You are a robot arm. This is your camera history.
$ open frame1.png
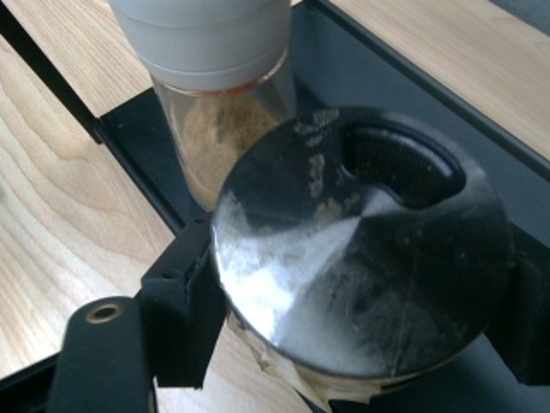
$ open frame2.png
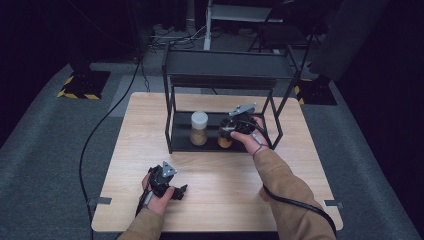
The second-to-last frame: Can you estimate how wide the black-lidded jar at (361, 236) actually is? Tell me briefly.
The black-lidded jar at (361, 236): about 0.06 metres.

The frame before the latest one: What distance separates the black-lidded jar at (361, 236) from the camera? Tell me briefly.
It's 0.07 metres away.

